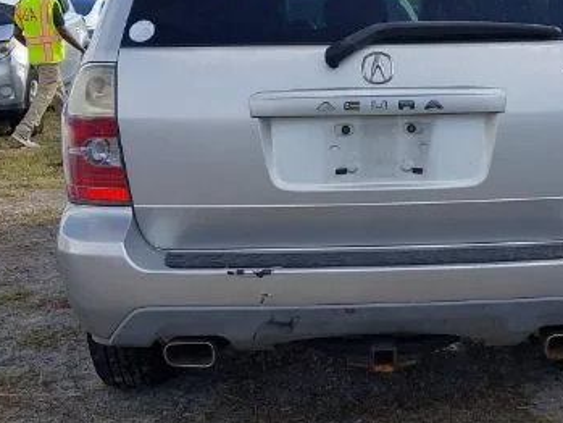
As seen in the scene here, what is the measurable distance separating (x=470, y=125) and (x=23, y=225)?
15.3ft

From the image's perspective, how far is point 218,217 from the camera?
339 centimetres

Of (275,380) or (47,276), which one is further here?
(47,276)

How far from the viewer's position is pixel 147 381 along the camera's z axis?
4.22 metres

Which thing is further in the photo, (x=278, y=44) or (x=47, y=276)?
(x=47, y=276)

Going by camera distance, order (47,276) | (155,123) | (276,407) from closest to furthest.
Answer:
(155,123), (276,407), (47,276)

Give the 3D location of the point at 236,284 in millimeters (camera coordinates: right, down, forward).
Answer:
(-128, 209, 3338)

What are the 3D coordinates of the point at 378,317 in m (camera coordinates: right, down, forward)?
(0.28, 0.31, 3.36)

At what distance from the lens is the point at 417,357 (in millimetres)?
3552

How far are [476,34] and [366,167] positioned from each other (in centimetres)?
51

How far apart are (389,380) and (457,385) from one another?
26cm

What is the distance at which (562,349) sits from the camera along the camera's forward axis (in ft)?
11.6

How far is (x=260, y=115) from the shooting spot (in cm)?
331

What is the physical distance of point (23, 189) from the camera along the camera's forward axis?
29.0 ft

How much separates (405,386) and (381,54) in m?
1.46

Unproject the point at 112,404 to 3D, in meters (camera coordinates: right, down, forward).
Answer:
(-0.61, 0.69, 4.23)

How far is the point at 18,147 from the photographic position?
11.0 m

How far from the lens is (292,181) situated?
3346mm

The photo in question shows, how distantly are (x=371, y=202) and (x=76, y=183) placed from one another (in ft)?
2.86

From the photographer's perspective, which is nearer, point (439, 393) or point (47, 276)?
point (439, 393)

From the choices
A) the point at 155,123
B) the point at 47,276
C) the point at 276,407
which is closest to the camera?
the point at 155,123

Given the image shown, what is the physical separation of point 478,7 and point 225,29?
771 mm

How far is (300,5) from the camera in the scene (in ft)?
11.5
